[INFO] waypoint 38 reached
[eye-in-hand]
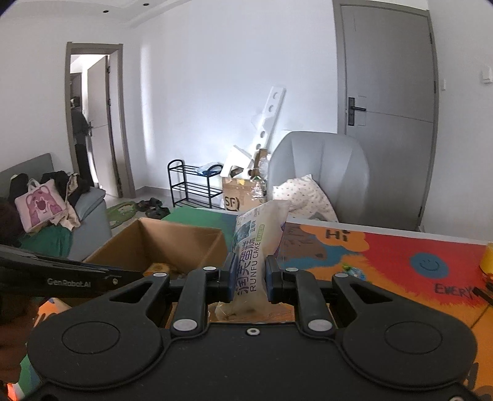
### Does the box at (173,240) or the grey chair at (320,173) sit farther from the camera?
the grey chair

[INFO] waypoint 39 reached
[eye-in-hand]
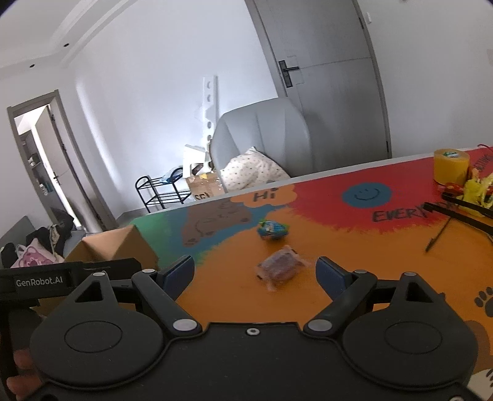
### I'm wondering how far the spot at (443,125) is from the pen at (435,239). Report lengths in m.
0.95 m

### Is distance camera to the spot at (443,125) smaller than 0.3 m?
no

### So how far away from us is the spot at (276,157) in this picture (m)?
1.05 m

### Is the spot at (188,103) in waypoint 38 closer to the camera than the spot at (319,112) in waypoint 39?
no

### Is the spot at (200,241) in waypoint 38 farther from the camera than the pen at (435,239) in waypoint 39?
yes

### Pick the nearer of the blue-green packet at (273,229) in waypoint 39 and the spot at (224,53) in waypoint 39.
the blue-green packet at (273,229) in waypoint 39

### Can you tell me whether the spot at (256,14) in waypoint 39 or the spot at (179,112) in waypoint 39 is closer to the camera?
the spot at (256,14) in waypoint 39

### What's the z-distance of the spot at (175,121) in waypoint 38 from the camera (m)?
2.32 m

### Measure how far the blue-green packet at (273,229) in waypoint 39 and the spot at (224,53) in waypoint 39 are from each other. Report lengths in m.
1.81 m

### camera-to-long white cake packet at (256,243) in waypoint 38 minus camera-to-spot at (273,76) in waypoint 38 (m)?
-1.63 m

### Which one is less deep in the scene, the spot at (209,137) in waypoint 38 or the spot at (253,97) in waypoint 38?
the spot at (253,97) in waypoint 38

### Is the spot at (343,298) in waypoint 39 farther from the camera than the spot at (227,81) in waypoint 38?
no

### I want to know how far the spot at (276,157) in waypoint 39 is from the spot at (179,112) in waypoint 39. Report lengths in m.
1.35 m

